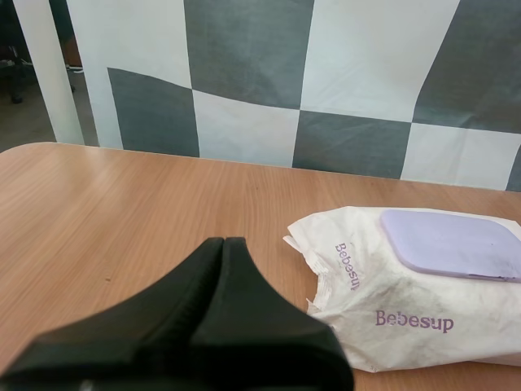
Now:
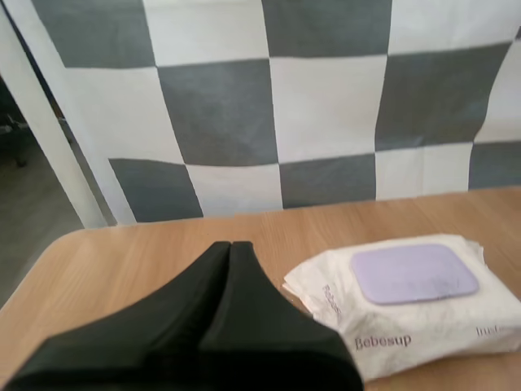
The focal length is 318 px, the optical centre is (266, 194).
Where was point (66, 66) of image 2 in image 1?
out of view
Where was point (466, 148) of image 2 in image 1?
[515, 140]
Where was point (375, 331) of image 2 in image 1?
[406, 306]
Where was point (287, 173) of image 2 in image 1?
[307, 125]
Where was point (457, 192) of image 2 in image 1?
[494, 190]
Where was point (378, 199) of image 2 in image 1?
[403, 178]
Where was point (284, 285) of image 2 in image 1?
[285, 238]
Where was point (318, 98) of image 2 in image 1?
[364, 38]
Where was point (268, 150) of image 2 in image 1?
[291, 91]
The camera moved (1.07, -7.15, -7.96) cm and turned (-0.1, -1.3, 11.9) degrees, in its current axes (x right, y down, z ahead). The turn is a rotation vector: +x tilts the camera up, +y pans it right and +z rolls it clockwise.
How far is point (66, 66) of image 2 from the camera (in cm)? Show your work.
Match in image 1: out of view, so can't triangulate
Depth: about 43.4 cm
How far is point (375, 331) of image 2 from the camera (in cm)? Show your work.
Match in image 1: (406, 306)
Lens distortion: small
Corrected for the turn = (406, 306) rotated by (0.1, 1.3, -11.9) degrees = (435, 274)
Disparity in x = 435 - 375 = 60 px
Pixels from centre = 435 - 266 = 169 px
Depth = (focal length * move right - pixels from centre * move ahead) / disparity = (318 * 1.07 - 169 * (-7.96)) / 60 = (340.26 - (-1345.24)) / 60 = 1685.5 / 60 = 28.1 cm
